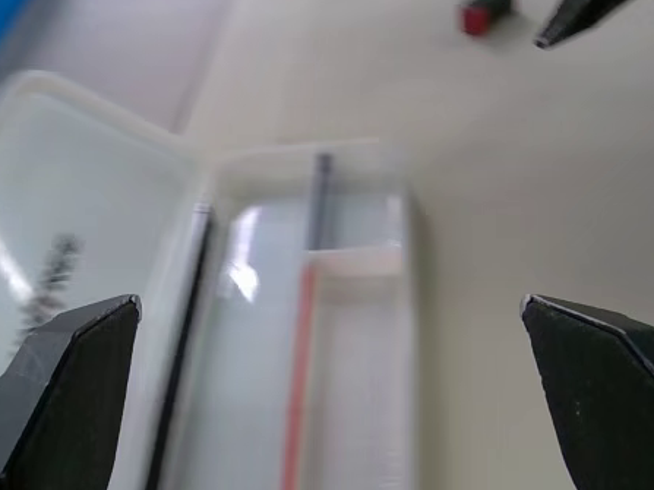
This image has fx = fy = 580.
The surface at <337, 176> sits 26.7 cm from the camera.
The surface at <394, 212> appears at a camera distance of 24.7 cm.
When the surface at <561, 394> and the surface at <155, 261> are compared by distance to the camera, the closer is the surface at <561, 394>.
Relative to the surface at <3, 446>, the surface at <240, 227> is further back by 19.9 cm.
